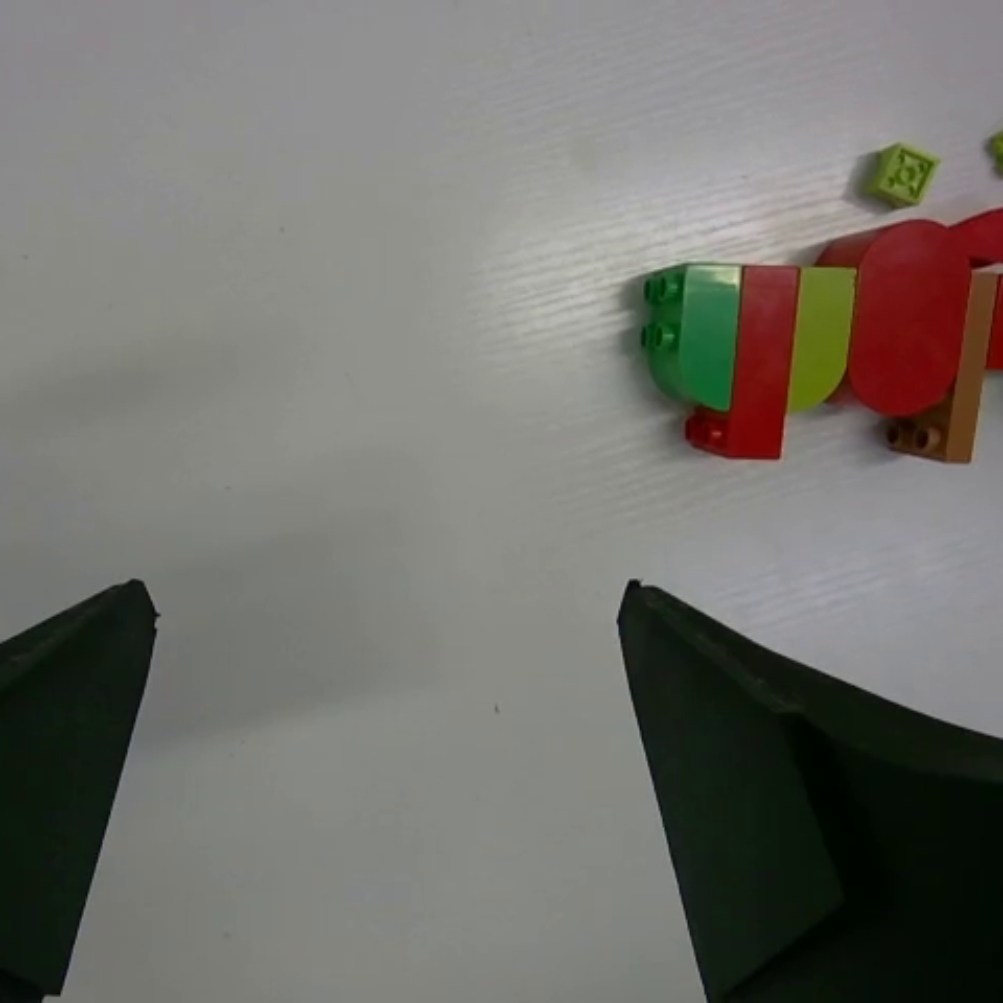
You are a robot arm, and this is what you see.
Does the yellow-green brick at column 826, row 291 fall inside the right half of the frame?
Yes.
A hand reaching in from which edge of the photo is less likely to knock the yellow-green brick at column 826, row 291, left or right?
Left.
